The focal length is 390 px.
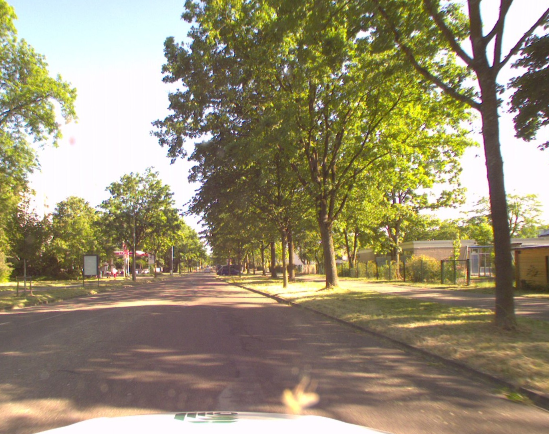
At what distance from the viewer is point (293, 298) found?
17189 mm

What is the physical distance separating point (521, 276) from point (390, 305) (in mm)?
10017

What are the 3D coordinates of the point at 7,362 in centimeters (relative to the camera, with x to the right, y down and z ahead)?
(-435, 230, 543)

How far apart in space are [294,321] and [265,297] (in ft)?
29.5

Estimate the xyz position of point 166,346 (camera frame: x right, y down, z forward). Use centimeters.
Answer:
(-210, 245, 704)

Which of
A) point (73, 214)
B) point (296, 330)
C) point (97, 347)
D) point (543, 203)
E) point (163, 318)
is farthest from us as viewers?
point (543, 203)

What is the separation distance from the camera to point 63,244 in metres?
54.0

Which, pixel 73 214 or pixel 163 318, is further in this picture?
pixel 73 214

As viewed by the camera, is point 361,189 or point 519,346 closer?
point 519,346

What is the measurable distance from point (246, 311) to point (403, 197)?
27254 millimetres

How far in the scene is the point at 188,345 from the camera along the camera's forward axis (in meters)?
7.19

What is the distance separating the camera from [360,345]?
7753mm

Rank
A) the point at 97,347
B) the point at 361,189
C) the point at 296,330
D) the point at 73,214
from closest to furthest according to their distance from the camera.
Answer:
1. the point at 97,347
2. the point at 296,330
3. the point at 361,189
4. the point at 73,214

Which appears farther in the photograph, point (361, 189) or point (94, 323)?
point (361, 189)

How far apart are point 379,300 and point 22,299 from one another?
17.4 meters

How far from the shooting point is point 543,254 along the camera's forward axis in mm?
19196

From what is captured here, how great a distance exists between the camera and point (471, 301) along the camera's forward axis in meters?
14.8

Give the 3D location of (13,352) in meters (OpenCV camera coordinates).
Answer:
(-4.79, 2.41, 6.14)

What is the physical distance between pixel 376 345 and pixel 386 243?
1200 inches

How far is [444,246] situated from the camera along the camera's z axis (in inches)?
1765

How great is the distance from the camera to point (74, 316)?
37.9 ft

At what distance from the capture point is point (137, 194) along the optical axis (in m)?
48.0

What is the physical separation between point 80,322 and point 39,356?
436 cm
